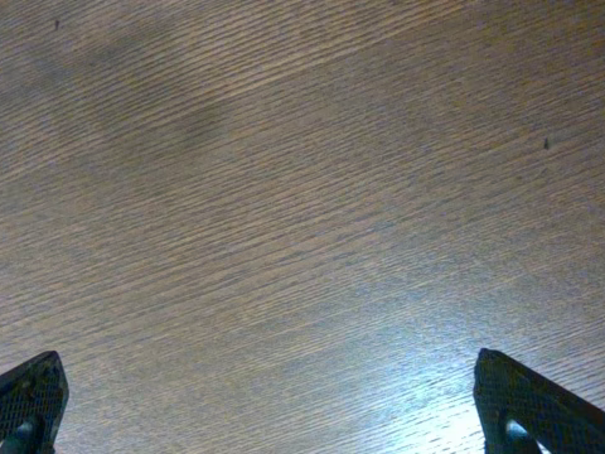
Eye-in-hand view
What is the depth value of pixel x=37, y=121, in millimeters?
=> roughly 199 mm
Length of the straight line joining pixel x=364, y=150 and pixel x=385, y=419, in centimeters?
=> roughly 14.1 cm
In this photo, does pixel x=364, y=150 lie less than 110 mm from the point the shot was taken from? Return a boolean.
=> false
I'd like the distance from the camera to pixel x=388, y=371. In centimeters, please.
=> roughly 21.9 cm
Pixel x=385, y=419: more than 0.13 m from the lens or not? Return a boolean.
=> true
